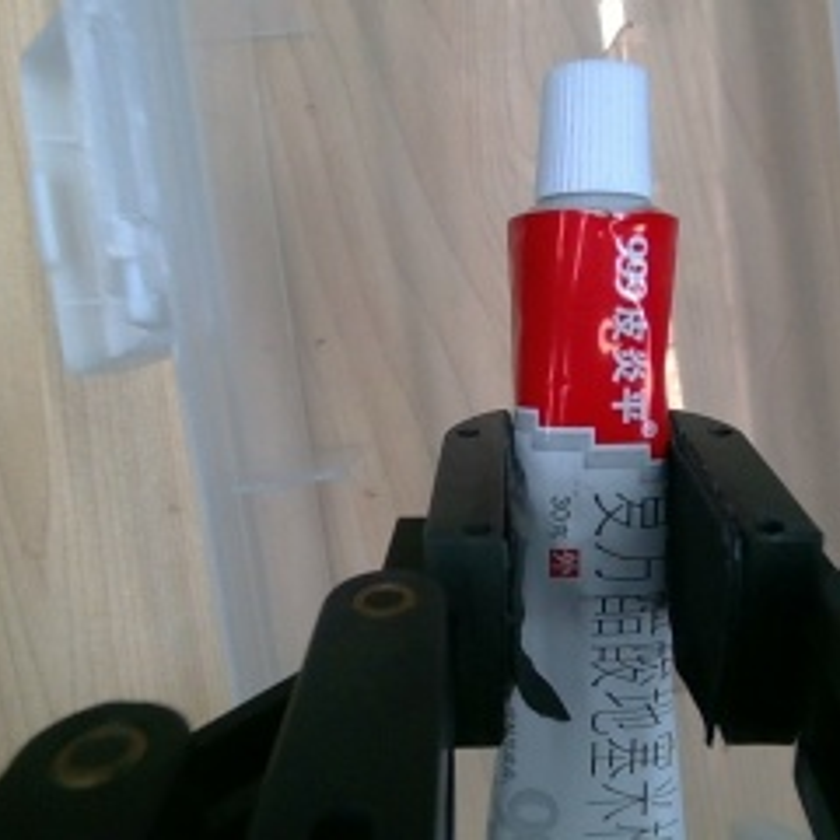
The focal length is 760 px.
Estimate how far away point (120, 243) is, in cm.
12.0
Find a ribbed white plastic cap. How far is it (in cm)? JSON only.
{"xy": [593, 103], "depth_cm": 9.4}
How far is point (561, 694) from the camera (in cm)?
9.5
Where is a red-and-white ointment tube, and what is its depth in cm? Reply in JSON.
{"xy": [589, 768], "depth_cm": 9.4}
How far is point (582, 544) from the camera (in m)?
0.095
